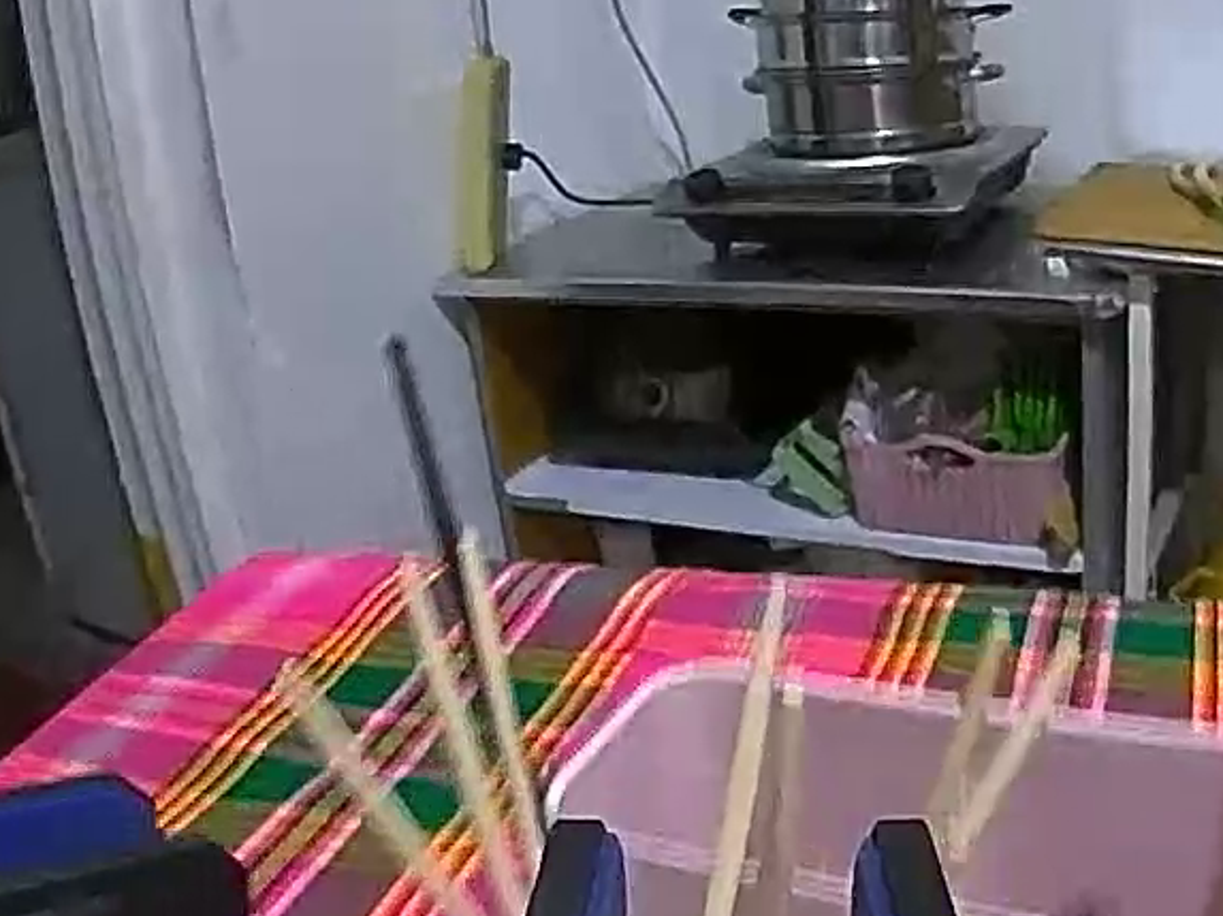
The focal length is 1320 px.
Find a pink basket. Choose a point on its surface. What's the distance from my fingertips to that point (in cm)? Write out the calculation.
Where the fingertips would meet: pixel (738, 898), depth: about 12.9 cm
Pink basket: pixel (931, 485), depth: about 128.3 cm
Ahead = object depth - fingertip depth = 128.3 - 12.9 = 115.4 cm
Right of the fingertips: about 19.9 cm
Down from the fingertips: about -8.5 cm
Total distance = sqrt(ahead^2 + right^2 + down^2) = sqrt(115.4^2 + 19.9^2 + (-8.5)^2) = 117.4 cm
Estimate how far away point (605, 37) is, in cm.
157.8
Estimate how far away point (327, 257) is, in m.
1.264
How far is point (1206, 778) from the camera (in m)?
0.266
